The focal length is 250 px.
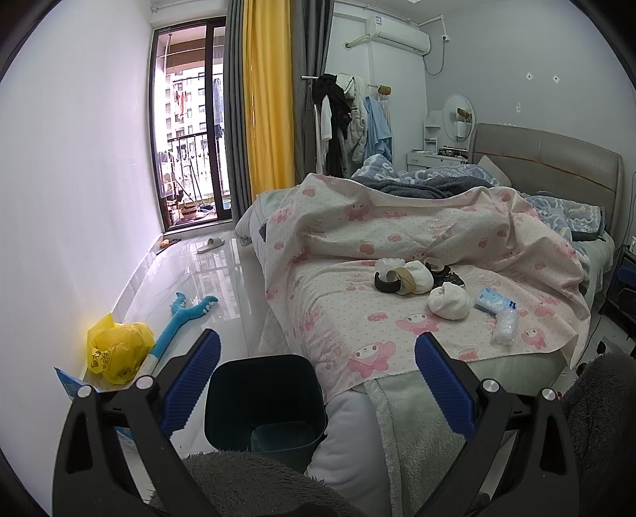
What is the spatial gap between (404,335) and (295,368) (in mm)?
285

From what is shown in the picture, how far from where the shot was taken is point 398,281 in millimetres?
394

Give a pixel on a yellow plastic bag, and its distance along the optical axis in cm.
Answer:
(117, 348), 63.3 cm

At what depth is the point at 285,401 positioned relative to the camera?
555 mm

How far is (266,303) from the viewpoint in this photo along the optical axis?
1.143 m

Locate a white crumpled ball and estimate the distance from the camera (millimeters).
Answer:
[448,301], 306 millimeters

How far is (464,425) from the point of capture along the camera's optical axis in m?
0.061

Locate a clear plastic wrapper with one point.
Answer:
(505,326)

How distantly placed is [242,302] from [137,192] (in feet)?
4.284

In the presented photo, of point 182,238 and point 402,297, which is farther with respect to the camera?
point 182,238

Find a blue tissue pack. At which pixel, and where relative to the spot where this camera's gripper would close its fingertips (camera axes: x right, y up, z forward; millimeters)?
(495, 300), offset (301, -28, 196)

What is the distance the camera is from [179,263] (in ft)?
5.220

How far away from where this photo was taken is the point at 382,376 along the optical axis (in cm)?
26.2

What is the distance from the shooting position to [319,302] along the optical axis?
429 millimetres

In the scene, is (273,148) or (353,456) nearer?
(353,456)

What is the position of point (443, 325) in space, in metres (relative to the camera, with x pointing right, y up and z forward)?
(0.180, -0.087, 0.306)

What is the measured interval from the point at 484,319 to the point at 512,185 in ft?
6.102

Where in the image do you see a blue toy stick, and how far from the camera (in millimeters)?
(183, 318), 993 millimeters

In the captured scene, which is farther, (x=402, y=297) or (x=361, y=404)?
(x=402, y=297)

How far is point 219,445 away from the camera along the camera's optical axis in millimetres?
314

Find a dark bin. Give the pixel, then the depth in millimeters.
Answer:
(264, 398), 537 millimeters

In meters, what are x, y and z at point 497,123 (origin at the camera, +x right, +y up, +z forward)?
(1.690, 1.307, 1.522)

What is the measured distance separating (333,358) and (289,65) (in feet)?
7.498
